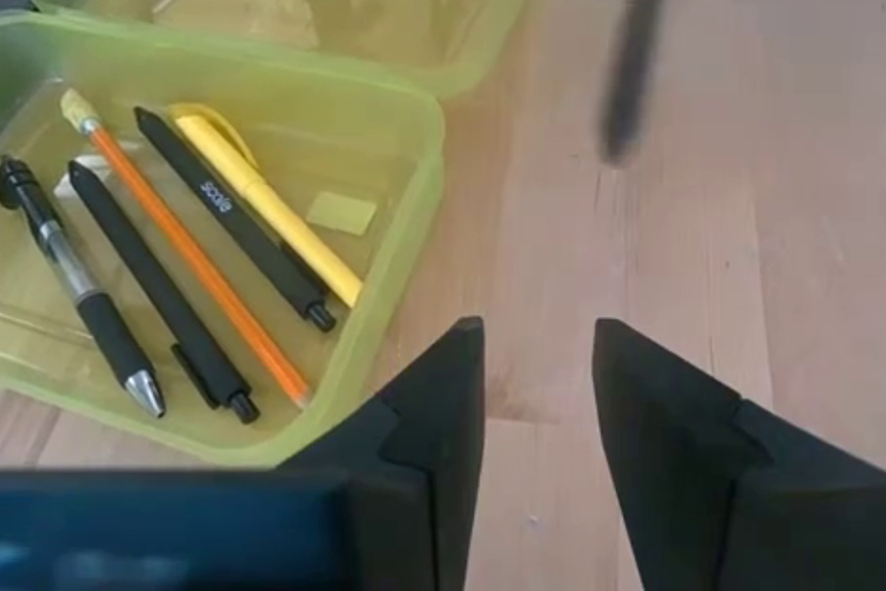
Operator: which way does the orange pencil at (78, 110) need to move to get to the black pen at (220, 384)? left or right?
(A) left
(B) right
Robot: (B)
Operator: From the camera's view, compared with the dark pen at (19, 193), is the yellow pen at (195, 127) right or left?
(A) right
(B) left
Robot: (A)
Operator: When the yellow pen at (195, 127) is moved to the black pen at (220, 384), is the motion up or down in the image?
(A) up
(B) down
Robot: (B)
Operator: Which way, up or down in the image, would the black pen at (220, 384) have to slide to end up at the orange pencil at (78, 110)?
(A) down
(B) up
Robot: (B)
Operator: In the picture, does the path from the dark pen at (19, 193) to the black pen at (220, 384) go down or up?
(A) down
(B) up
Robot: (A)
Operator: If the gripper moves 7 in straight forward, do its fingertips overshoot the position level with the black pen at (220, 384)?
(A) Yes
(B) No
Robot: (A)
